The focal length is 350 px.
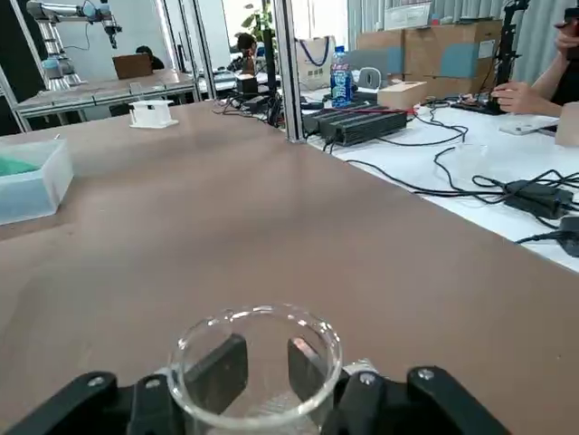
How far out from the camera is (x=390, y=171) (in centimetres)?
77.6

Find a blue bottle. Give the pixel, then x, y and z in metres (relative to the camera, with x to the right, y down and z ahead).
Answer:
(342, 81), at (0.209, -0.556, 1.413)

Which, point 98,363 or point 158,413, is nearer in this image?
point 158,413

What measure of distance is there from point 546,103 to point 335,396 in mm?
1295

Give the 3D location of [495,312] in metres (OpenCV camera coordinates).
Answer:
(0.219, 0.100, 0.373)

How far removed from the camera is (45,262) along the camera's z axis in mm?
570

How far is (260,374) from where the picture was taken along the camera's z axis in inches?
6.31

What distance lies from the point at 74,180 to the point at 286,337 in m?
1.00

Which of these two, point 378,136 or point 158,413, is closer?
point 158,413

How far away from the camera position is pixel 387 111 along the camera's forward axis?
1.04m

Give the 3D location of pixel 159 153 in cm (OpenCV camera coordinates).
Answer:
(-41.5, -20.6, 110.6)

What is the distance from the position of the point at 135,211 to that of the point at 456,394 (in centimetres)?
72.6

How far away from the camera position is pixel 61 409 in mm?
87

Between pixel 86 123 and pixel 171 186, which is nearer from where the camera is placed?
pixel 171 186

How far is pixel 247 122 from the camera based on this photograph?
1.37 meters

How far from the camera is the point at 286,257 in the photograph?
1.669 feet

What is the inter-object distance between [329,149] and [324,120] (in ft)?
0.39

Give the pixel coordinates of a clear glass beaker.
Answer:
(258, 402)

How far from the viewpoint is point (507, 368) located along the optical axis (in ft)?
1.03
